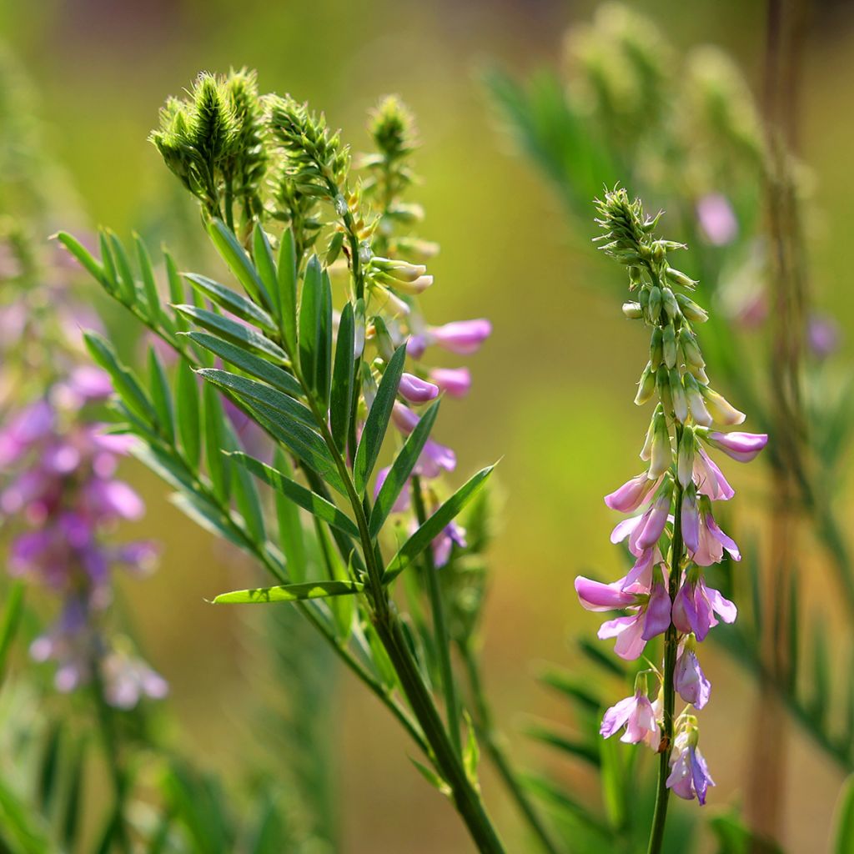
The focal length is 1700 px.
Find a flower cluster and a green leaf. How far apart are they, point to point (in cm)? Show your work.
Flower cluster: at (670, 504), depth ≈ 29.9 cm
Green leaf: at (344, 379), depth ≈ 30.6 cm
Difference across the image ≈ 6.2 cm
Depth difference = 30.6 - 29.9 = 0.7 cm
Straight-line distance = √(difference across the image² + depth difference²) = √(6.2² + 0.7²) = 6.2 cm
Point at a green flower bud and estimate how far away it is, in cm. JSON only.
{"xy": [685, 457], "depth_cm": 29.4}
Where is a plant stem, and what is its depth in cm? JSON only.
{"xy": [438, 624], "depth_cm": 33.8}
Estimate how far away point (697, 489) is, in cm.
29.7
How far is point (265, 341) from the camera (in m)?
0.310
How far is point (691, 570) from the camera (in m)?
0.295
